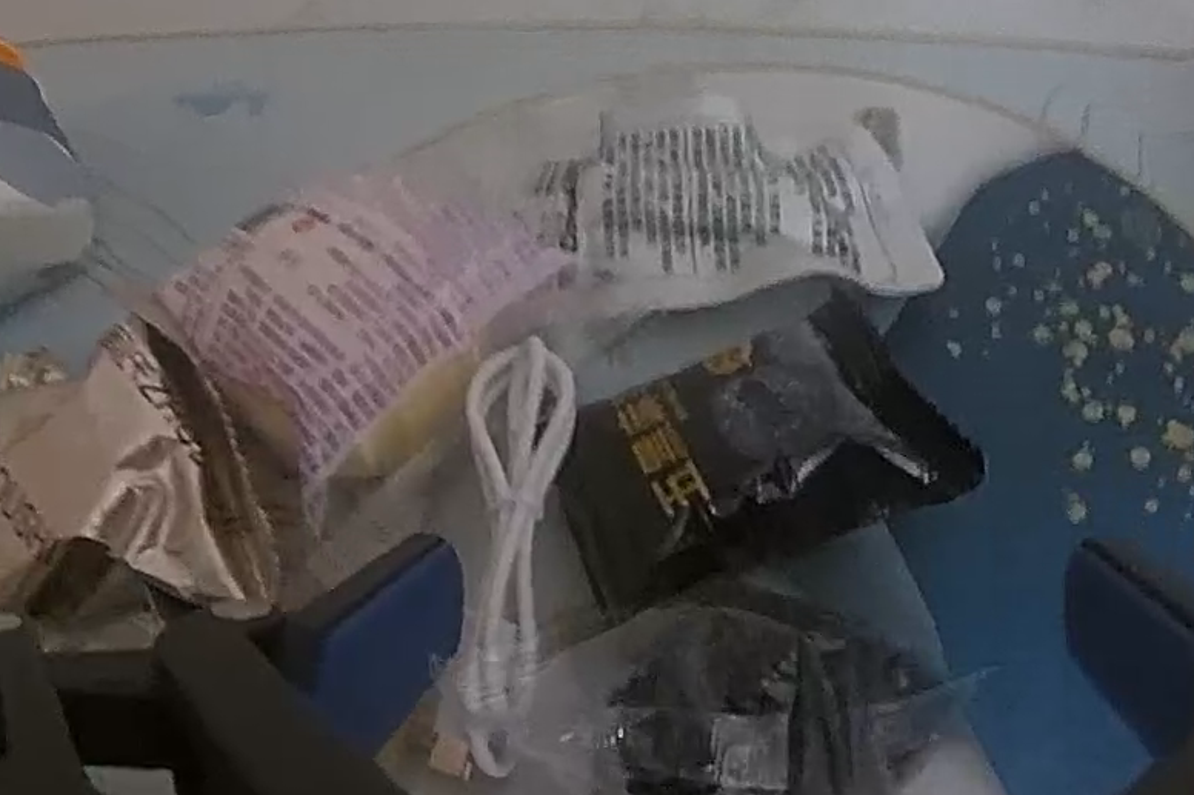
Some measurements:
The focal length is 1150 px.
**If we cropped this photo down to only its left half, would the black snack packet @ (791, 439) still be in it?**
No

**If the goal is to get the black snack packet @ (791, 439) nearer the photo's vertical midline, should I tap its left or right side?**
Right

